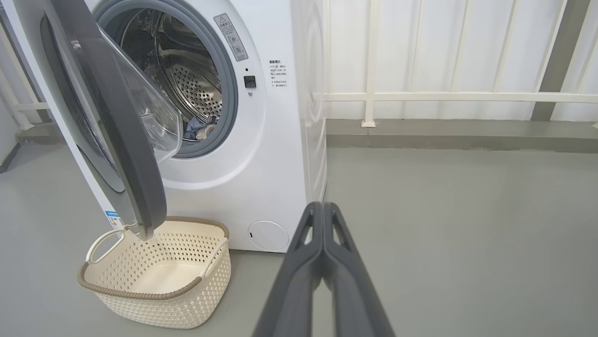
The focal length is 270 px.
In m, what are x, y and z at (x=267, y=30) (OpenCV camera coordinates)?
(-0.051, -0.226, 0.434)

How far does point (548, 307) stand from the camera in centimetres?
49.9

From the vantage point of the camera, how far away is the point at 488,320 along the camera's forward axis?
0.493 metres

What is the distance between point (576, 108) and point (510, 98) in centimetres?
35.4

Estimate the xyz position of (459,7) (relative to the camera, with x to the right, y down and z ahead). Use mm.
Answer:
(640, -644, 1004)

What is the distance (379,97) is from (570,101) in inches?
32.59

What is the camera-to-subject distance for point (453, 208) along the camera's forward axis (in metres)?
0.811

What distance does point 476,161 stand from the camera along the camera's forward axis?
106.8 cm

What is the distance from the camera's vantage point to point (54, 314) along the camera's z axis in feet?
2.016

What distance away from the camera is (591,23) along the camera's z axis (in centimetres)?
93.5

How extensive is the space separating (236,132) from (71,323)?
560 millimetres

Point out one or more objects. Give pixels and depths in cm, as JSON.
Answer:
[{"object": "white railing", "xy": [483, 97], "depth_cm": 111.2}, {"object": "machine", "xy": [271, 161], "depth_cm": 55.2}]

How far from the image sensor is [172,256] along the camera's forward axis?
0.710 meters

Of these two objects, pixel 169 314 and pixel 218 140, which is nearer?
pixel 169 314

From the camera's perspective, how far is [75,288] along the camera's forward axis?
2.218 feet

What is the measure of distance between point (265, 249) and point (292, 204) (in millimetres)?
166

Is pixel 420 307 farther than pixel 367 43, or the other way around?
pixel 367 43

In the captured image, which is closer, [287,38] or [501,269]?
[287,38]
